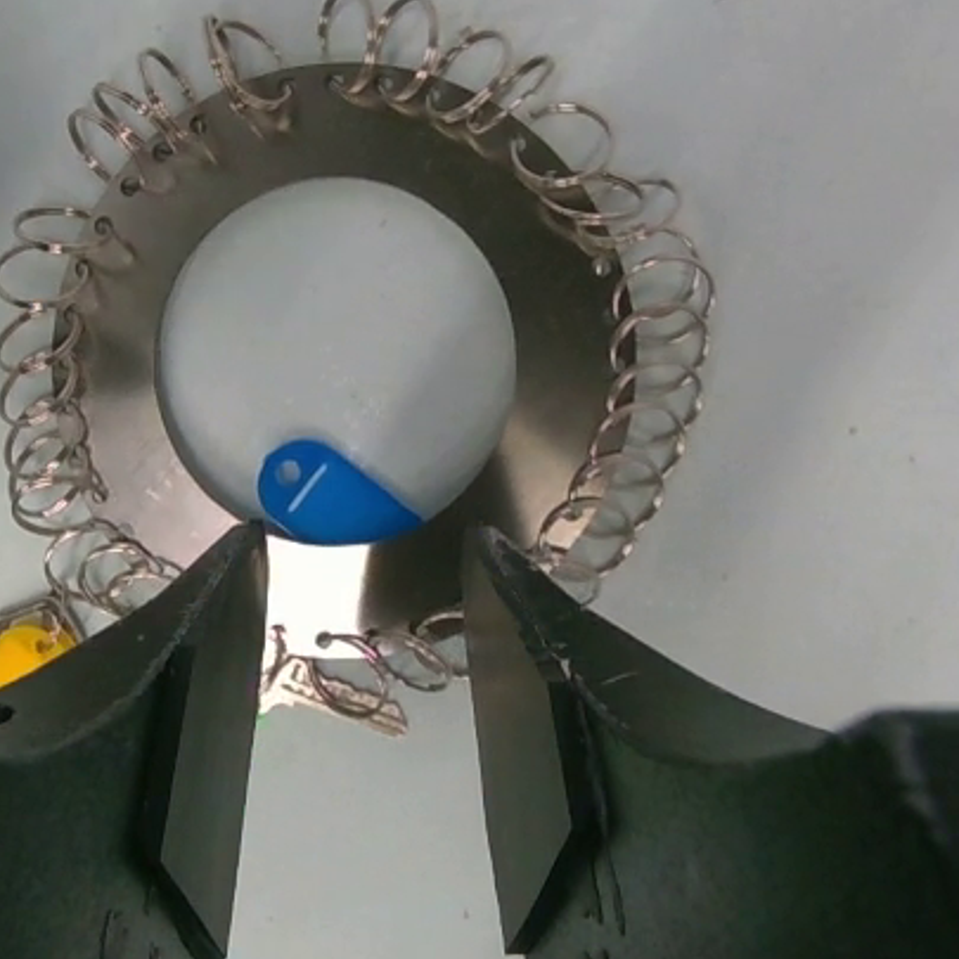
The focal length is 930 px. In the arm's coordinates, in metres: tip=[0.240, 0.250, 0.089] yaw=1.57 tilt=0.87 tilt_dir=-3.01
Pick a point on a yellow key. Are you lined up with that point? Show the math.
Yellow key: pixel (31, 635)
Spot straight below the gripper: (416, 500)
Gap right in the image: about -0.102 m
Gap up in the image: about -0.037 m
Image right, in the arm's axes = (cos(yaw), sin(yaw)) = (cos(1.57), sin(1.57)) = (0.001, 1.000)
Image up, in the arm's axes = (-sin(yaw), cos(yaw)) = (-1.000, 0.001)
Move = gap right * image right + gap up * image up = -0.102 * (0.001, 1.000) + (-0.037) * (-1.000, 0.001) = (0.037, -0.102) m
Target = tip + move = (0.240, 0.250) + (0.037, -0.102) = (0.277, 0.148) m
Length of the move = sqrt(0.037^2 + (-0.102)^2) = 0.109 m
Lined up (within 0.02 m)? 0.109 >= 0.02, so no
